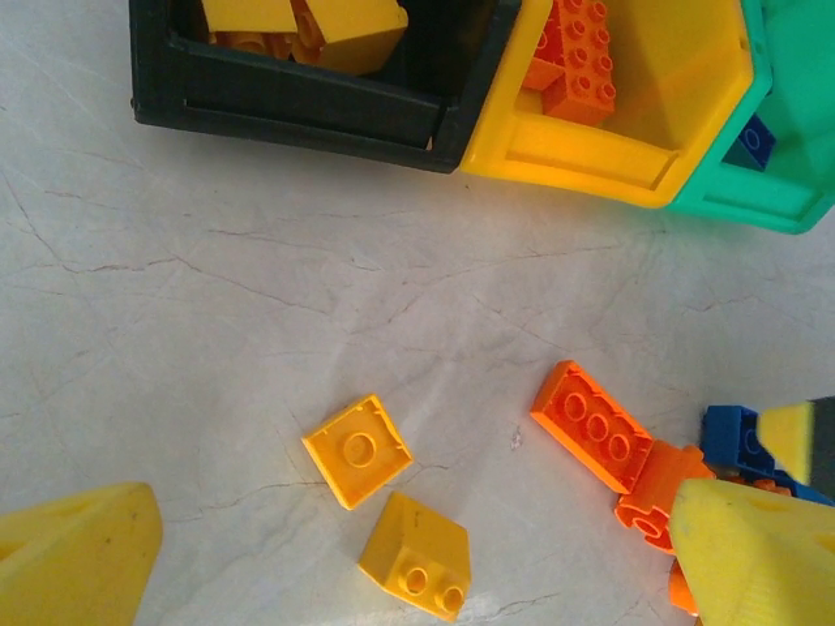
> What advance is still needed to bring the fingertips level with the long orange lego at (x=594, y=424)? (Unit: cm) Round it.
13
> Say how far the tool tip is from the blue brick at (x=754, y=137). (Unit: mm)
339
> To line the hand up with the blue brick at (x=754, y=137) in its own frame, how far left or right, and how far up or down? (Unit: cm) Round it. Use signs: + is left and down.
(-21, -3)
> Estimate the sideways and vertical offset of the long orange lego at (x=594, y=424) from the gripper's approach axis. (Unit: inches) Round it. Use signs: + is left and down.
(-3, 3)
